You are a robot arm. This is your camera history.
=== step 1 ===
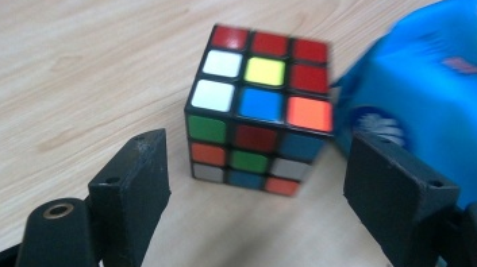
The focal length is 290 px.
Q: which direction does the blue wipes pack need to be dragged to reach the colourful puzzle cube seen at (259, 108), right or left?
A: left
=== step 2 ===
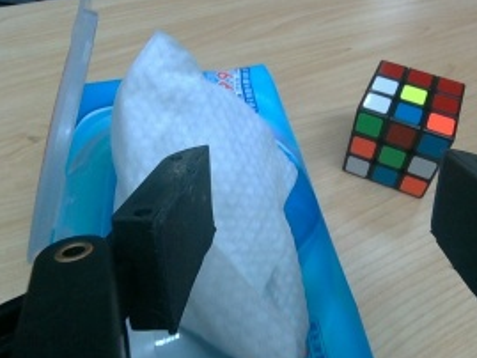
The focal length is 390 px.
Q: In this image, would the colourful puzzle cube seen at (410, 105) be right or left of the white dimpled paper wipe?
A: right
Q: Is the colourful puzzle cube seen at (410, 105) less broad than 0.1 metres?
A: Yes
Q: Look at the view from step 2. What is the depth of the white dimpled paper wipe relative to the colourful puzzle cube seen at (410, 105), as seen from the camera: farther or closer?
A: closer
